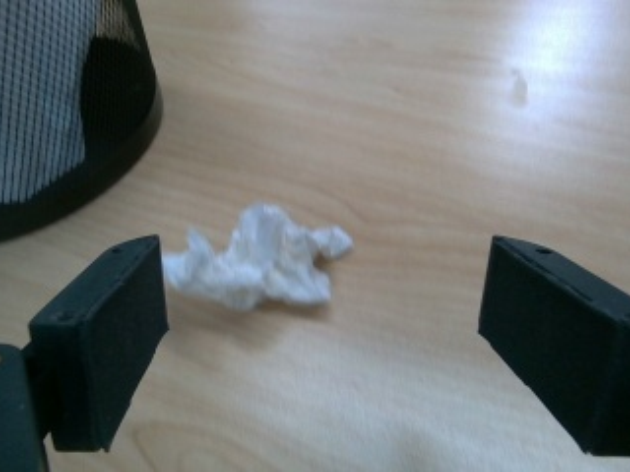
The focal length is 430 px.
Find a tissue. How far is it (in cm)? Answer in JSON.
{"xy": [260, 258], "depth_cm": 16.7}
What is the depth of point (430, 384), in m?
0.145
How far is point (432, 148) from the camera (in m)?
0.221
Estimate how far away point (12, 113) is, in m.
0.183
